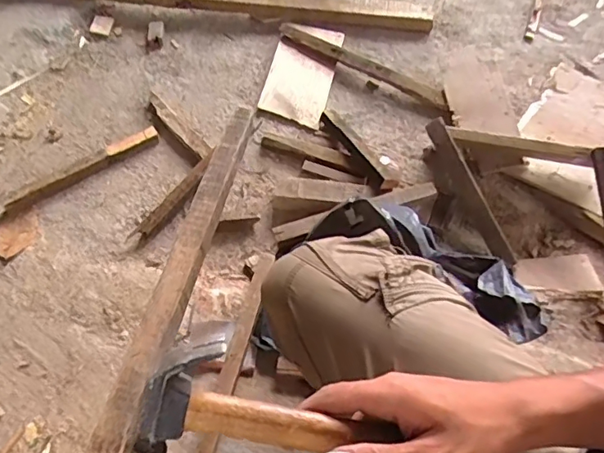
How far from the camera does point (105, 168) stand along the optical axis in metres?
0.960

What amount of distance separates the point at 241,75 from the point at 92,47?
33.8cm

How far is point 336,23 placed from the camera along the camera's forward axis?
117.3 cm

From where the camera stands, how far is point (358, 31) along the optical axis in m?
1.166

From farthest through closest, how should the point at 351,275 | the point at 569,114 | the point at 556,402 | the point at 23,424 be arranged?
1. the point at 569,114
2. the point at 23,424
3. the point at 351,275
4. the point at 556,402

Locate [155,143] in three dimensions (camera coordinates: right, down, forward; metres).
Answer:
(-0.272, -0.154, 0.991)

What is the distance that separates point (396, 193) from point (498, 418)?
1.906 feet

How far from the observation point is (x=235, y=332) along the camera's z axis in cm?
76.3

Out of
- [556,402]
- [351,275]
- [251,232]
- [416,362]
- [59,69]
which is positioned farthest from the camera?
[59,69]

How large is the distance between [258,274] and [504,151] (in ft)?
1.647

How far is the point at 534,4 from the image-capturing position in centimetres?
120.7

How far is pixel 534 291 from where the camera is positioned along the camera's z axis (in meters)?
0.833

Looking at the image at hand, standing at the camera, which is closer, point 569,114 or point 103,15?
point 569,114

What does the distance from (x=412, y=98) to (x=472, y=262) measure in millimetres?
404

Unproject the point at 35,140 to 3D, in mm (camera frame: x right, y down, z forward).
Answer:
(-498, -161, 1000)

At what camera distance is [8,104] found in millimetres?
1039

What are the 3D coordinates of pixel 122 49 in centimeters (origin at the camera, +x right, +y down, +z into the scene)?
(-38.8, -38.3, 115.5)

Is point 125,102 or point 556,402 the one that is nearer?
point 556,402

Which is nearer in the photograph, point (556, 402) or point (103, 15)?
point (556, 402)

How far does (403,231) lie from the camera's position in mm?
730

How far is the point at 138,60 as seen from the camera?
44.55 inches

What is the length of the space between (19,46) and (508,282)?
1051mm

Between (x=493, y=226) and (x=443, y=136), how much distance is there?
0.548 feet
